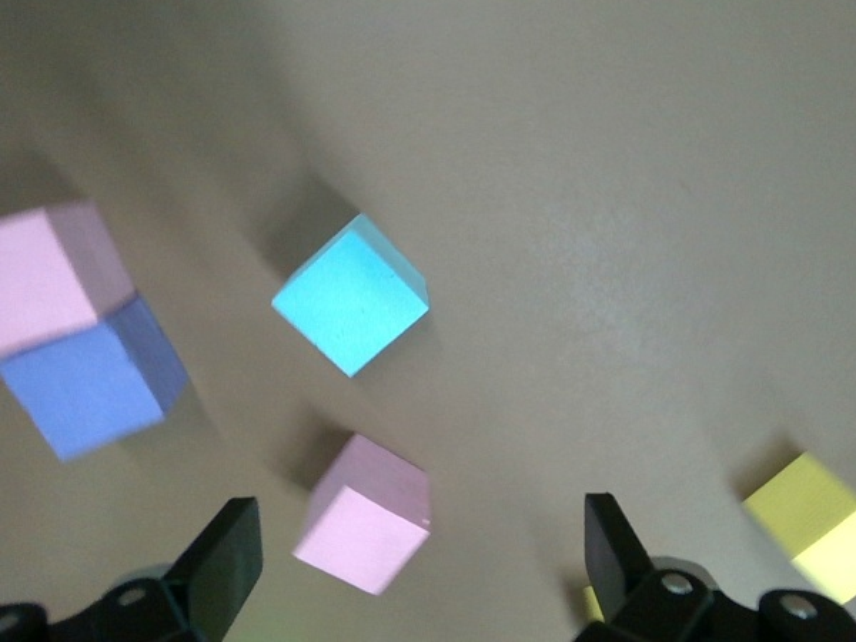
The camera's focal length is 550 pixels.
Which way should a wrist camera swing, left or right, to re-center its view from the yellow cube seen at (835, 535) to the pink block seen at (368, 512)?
left
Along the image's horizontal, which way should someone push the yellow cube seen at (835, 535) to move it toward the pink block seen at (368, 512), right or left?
left
